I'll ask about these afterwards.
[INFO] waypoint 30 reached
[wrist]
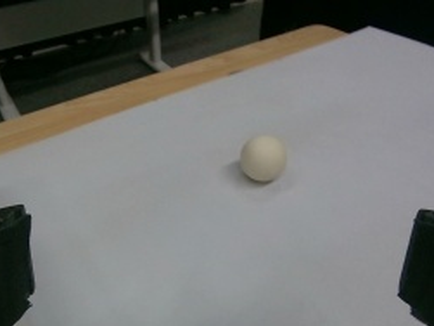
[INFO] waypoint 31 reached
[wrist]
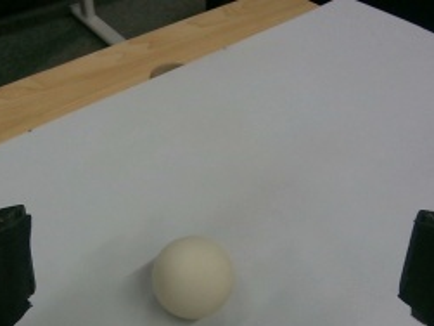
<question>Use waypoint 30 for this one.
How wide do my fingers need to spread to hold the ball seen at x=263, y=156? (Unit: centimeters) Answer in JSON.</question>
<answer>{"value_cm": 3.9}</answer>
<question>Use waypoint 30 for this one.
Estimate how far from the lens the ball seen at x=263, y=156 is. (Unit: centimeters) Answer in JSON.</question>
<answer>{"value_cm": 30.9}</answer>
